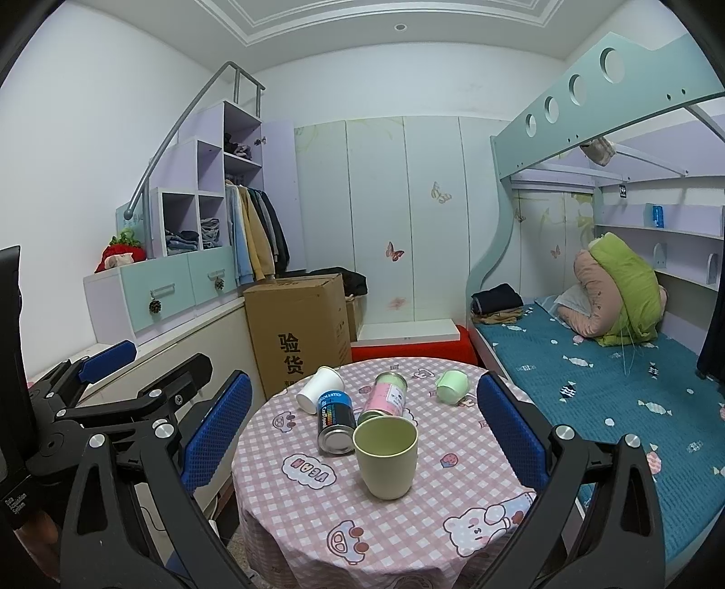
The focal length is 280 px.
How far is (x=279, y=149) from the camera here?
5.690 ft

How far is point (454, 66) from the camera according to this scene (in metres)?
1.513

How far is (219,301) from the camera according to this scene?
1.274m

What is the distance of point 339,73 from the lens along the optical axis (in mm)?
1633

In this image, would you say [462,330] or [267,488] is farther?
[462,330]

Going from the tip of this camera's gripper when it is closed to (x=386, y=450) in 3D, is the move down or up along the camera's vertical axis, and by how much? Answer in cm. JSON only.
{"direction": "down", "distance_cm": 18.0}

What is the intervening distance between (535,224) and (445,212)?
69.2 centimetres

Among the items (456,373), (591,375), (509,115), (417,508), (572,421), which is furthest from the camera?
(509,115)

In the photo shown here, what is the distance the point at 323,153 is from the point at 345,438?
1.865 meters

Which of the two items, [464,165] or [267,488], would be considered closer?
[267,488]

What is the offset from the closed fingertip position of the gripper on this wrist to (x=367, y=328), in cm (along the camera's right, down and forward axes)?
(3.6, 19.4, 179.5)

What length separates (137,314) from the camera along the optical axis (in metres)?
0.768

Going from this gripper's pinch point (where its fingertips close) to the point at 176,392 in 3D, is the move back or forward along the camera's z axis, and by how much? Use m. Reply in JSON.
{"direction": "back", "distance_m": 0.021}

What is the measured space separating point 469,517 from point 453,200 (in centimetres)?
182.9

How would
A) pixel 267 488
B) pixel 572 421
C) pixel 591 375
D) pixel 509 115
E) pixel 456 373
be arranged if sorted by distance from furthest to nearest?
pixel 509 115 > pixel 591 375 > pixel 572 421 > pixel 456 373 > pixel 267 488

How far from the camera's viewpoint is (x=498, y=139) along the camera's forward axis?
58.04 inches

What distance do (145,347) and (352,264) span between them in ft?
4.689

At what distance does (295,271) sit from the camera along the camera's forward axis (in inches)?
75.67

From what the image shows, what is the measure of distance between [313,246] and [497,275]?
1.319m

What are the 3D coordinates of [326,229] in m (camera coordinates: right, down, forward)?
(-0.248, -0.457, 1.902)

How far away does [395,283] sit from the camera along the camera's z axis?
193.3 cm

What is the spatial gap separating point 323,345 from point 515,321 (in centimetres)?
119.3

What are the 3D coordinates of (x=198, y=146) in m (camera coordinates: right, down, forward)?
(-0.854, -0.776, 1.132)

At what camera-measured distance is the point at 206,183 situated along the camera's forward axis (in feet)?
4.354

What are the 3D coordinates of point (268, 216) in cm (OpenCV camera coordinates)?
(-59.3, -49.7, 165.7)

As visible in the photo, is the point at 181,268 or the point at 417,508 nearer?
the point at 417,508

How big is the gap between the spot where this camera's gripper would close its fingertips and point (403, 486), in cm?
27.1
